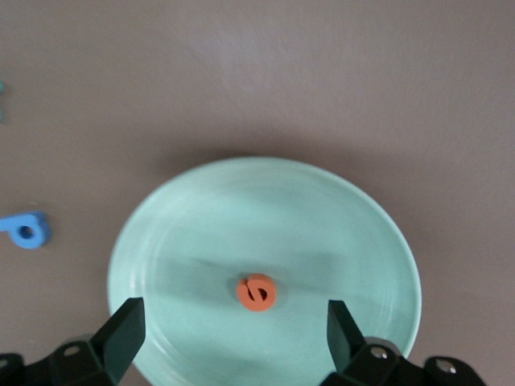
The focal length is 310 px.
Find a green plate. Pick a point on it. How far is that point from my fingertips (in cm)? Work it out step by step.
Where the fingertips would meet: pixel (239, 307), depth ≈ 16.4 cm
Green plate: pixel (322, 209), depth ≈ 19.7 cm
Ahead = object depth - fingertip depth = 19.7 - 16.4 = 3.3 cm
Right of the fingertips ≈ 5.0 cm
Down from the fingertips ≈ -5.0 cm
Straight-line distance = sqrt(ahead^2 + right^2 + down^2) = sqrt(3.3^2 + 5.0^2 + (-5.0)^2) = 7.8 cm
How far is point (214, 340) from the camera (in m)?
0.233
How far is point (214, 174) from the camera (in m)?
0.184
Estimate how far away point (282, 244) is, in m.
0.209
